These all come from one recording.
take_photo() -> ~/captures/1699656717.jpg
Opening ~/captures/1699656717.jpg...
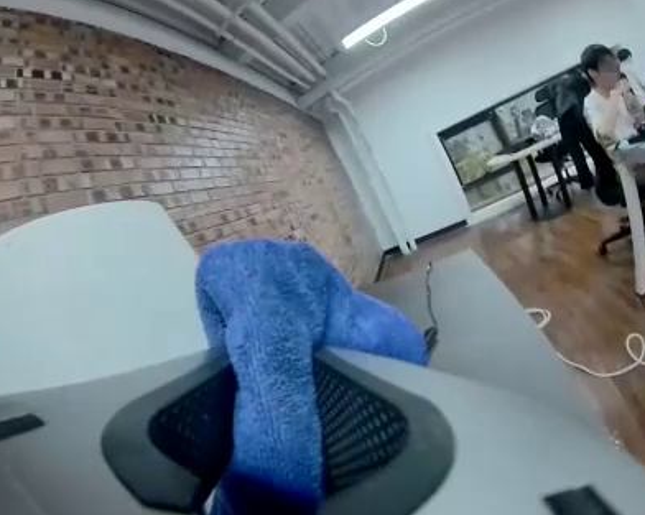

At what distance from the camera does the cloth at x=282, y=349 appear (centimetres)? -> 9
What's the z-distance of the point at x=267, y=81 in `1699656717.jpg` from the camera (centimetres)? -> 223
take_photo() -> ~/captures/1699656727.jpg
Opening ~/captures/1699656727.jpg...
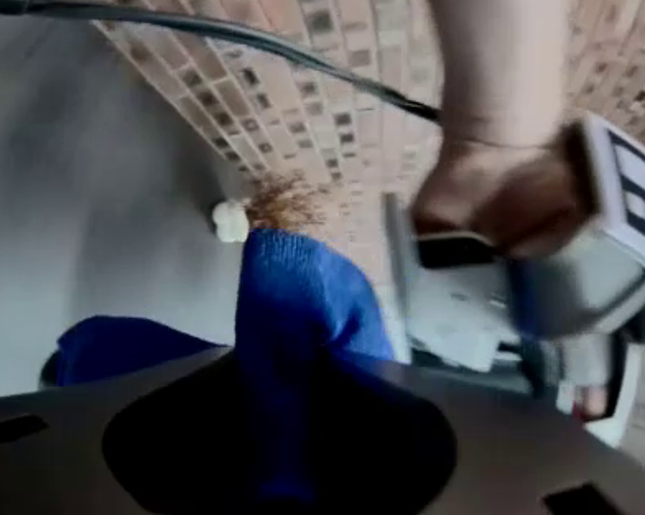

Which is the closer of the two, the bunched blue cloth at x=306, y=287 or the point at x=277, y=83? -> bunched blue cloth at x=306, y=287
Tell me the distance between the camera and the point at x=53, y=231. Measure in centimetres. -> 18
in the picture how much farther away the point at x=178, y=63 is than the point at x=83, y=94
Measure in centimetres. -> 16
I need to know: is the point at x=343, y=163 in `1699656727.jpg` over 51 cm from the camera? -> Yes.
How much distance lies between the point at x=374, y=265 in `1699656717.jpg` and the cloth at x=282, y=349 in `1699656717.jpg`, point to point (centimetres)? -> 318
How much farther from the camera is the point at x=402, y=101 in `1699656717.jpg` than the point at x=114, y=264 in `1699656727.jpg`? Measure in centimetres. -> 281
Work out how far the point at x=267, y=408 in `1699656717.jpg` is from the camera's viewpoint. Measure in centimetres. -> 8
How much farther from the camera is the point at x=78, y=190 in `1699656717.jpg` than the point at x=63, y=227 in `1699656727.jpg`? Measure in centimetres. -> 33
